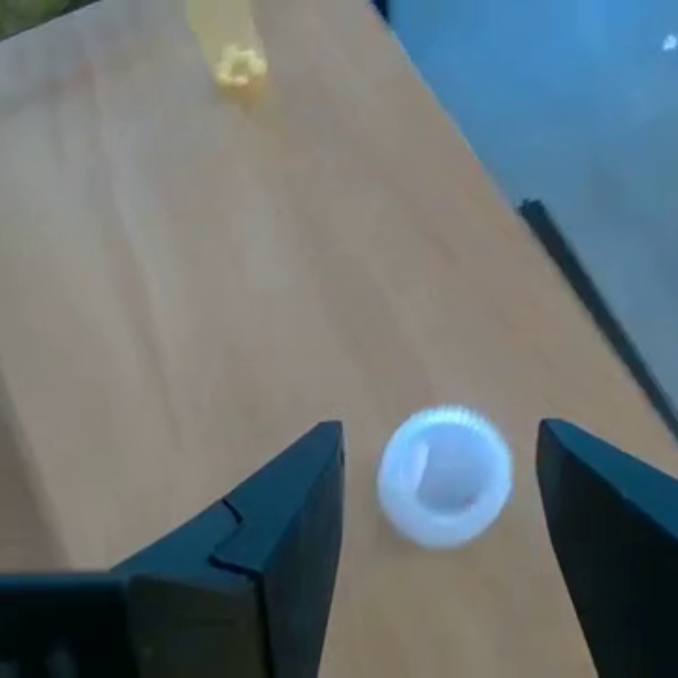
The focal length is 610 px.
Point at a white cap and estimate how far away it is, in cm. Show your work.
Location: (445, 473)
Endpoints: (398, 431), (490, 523)
Size in the image = √((490 - 398)² + (523 - 431)²) = 130 px
True size ≈ 3.2 cm
Depth = focal length × true size / size in the image = 610 × 3.2 / 130 = 15.0 cm
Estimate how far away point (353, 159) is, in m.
0.240
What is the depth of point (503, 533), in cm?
19.6
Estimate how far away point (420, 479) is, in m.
0.145
